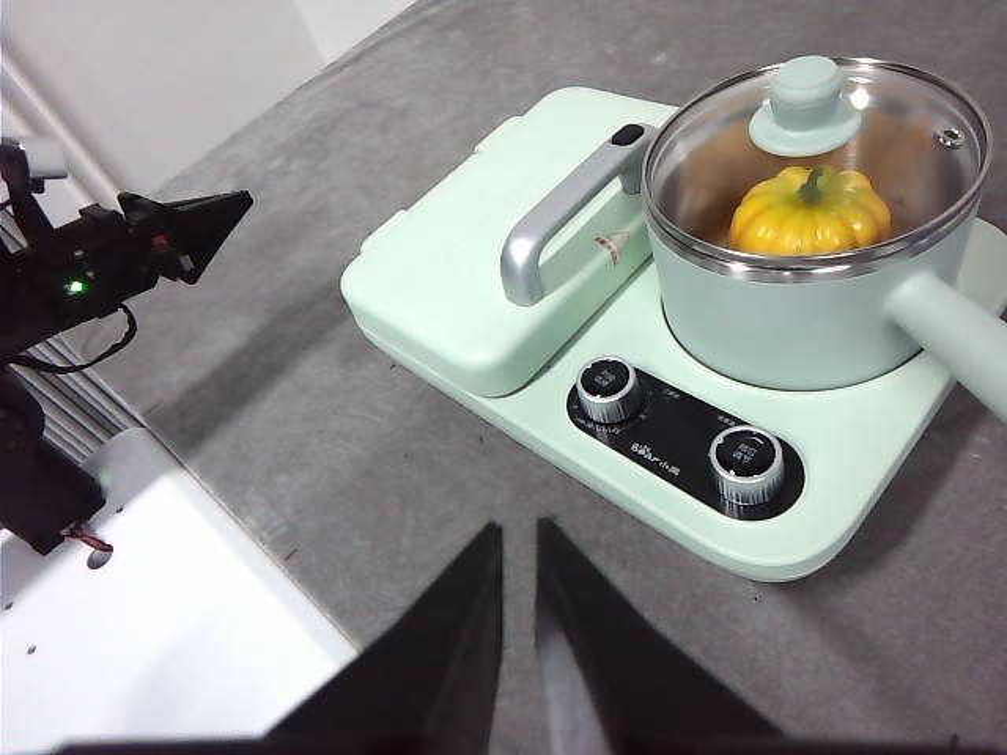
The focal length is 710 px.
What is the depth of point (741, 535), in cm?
33.0
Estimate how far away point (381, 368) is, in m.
0.547
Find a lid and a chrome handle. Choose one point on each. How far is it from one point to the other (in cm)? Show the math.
Lid: pixel (886, 121), depth ≈ 35.4 cm
Chrome handle: pixel (620, 156), depth ≈ 42.1 cm
Difference across the image ≈ 12.2 cm
Depth difference = 42.1 - 35.4 = 6.7 cm
Distance = √(difference across the image² + depth difference²) = √(12.2² + 6.7²) = 13.9 cm
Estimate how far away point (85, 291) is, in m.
0.432
